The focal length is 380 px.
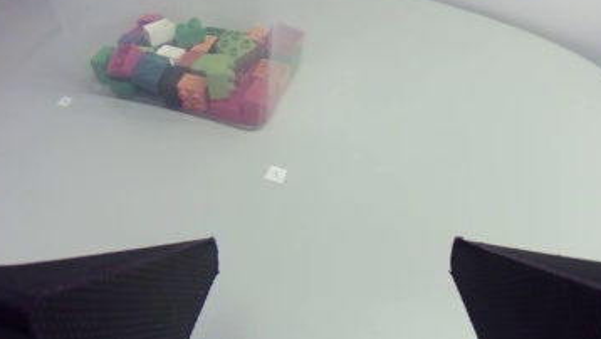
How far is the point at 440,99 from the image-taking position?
1.352ft

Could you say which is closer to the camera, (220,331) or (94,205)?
(220,331)

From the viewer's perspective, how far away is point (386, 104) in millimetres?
401

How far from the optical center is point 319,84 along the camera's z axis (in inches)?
16.45

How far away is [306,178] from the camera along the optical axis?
333 mm

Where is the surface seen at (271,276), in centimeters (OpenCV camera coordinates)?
(-2.3, 7.9, 27.5)

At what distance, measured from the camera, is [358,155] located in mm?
354

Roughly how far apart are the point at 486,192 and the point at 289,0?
24.5 centimetres

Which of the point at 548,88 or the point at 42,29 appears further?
the point at 42,29

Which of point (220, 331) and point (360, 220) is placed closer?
point (220, 331)

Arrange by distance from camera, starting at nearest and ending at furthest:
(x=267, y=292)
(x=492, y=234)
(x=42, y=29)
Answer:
1. (x=267, y=292)
2. (x=492, y=234)
3. (x=42, y=29)

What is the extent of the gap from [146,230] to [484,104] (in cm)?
38.3

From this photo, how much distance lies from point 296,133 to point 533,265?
0.315 m

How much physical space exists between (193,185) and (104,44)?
16.8 cm

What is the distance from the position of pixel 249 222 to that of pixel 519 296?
0.253m

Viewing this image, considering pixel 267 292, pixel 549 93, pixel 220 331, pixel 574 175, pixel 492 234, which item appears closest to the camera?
pixel 220 331

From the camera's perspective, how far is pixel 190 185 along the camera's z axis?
1.066 ft

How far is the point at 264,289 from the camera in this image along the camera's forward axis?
26.8cm

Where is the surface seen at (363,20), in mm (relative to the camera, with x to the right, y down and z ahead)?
(89, -217, 523)

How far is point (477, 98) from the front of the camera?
41.7 cm

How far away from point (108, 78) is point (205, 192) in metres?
0.180

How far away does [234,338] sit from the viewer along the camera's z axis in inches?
9.57

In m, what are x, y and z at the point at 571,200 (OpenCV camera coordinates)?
(0.277, 0.036, 0.321)
